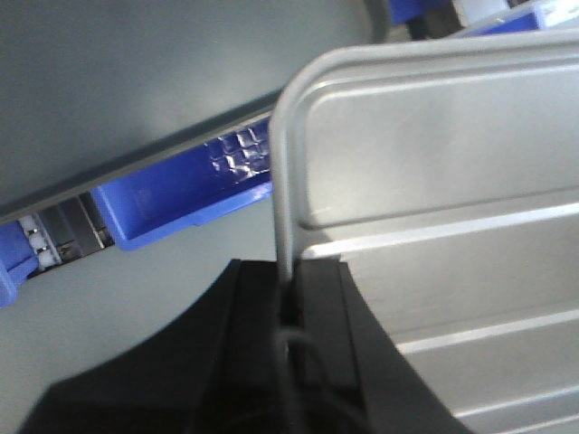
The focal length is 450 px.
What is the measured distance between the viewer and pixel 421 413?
0.201ft

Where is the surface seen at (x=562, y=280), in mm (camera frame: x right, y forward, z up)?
(99, 157, -30)

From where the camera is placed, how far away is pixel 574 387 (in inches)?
7.05

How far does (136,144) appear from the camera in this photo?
26.7cm

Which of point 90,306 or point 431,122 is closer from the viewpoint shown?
point 431,122

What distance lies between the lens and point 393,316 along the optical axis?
14.6 cm

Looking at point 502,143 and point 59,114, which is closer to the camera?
point 502,143

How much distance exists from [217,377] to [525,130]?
108 mm

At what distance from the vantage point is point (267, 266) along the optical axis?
0.111 m

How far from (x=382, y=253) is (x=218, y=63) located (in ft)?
0.604

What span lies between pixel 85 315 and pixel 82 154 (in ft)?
2.744

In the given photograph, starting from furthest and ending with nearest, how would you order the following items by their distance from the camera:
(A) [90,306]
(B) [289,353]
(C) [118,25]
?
(A) [90,306] → (C) [118,25] → (B) [289,353]

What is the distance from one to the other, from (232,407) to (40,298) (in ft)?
3.396

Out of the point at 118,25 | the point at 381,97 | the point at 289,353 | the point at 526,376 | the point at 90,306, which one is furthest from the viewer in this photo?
the point at 90,306

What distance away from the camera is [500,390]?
174 mm

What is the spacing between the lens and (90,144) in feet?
0.871

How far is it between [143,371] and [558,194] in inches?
5.15

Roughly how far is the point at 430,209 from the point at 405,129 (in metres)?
0.026

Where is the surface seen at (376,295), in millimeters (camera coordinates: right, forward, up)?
(31, 141, -31)

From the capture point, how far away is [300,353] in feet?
0.252

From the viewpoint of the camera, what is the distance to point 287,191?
115mm

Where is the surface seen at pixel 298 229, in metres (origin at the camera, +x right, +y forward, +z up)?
(0.006, 0.122, -0.009)

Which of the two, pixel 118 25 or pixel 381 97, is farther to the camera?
pixel 118 25
